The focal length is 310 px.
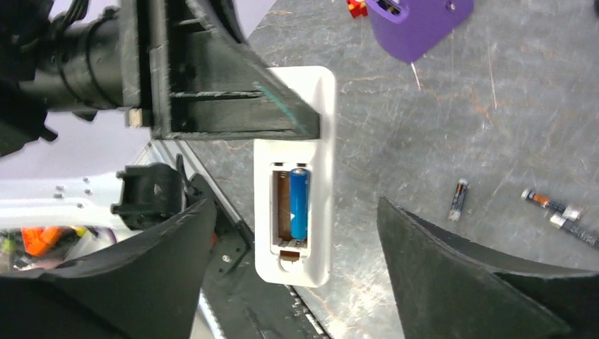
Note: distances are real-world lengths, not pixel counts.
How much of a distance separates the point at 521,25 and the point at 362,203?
0.271 metres

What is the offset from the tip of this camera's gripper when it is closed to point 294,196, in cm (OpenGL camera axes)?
(-0.1, 0.2, -2.5)

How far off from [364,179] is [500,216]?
0.479ft

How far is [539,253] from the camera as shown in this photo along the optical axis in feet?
0.866

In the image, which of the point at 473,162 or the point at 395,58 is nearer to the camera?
the point at 473,162

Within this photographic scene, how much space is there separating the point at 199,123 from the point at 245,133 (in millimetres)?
29

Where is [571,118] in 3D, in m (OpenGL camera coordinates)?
(0.259, 0.049, -0.286)

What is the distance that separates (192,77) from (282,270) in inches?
4.88

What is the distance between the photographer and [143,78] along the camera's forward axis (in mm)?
162

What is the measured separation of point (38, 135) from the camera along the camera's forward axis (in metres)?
0.218

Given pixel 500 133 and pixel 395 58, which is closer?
pixel 500 133

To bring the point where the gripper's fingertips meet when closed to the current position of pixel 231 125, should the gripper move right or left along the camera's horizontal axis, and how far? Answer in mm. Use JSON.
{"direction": "left", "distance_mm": 36}

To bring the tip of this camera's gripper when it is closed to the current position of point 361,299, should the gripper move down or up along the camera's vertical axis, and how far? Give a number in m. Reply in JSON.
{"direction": "down", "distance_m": 0.123}

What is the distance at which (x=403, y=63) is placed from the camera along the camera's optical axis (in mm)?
407

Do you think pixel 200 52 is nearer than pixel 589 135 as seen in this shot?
Yes

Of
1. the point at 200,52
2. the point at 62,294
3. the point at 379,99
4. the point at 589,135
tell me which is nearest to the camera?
the point at 62,294

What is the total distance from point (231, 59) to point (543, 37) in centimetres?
35.0

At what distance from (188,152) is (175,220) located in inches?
20.49

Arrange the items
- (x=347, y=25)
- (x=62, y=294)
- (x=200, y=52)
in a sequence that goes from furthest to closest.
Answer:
(x=347, y=25), (x=200, y=52), (x=62, y=294)

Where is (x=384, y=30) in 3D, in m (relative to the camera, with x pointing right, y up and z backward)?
(0.112, 0.180, -0.393)

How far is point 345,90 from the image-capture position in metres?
0.445

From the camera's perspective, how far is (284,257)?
0.184 meters

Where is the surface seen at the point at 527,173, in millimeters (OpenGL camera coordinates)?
(220, -3, -289)

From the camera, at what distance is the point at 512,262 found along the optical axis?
0.236 ft

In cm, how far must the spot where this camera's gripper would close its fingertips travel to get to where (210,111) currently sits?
7.3

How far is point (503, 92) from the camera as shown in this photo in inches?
12.83

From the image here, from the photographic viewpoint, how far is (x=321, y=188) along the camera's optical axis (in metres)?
0.175
